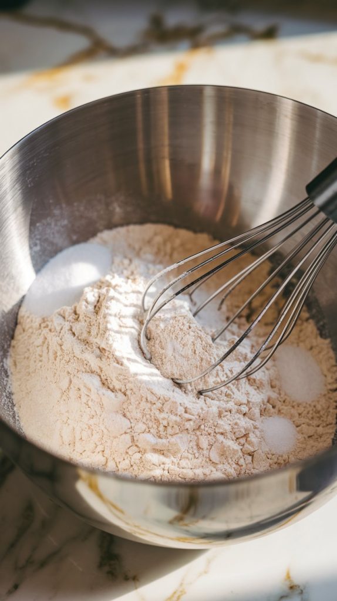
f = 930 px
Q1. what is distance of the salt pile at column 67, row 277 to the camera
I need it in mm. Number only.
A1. 545

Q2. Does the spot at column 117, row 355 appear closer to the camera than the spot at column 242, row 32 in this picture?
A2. Yes

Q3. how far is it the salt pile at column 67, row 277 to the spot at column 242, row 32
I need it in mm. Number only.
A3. 289

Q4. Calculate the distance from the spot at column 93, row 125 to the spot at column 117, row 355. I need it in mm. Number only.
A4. 149

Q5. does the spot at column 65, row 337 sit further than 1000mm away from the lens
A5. No

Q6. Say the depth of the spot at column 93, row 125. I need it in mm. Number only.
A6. 554

